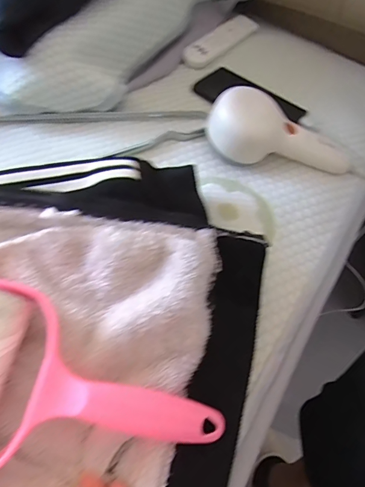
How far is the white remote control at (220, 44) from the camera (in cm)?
57.9
